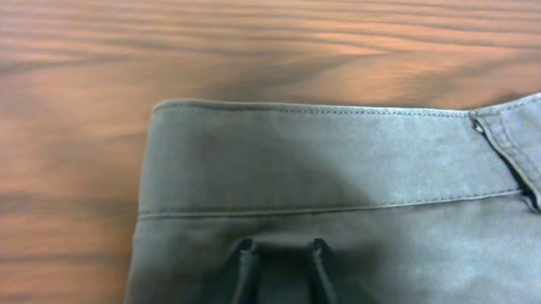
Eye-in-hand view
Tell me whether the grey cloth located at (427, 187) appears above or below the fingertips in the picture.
above

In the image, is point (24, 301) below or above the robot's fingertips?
below

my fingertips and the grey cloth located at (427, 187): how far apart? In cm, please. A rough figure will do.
7

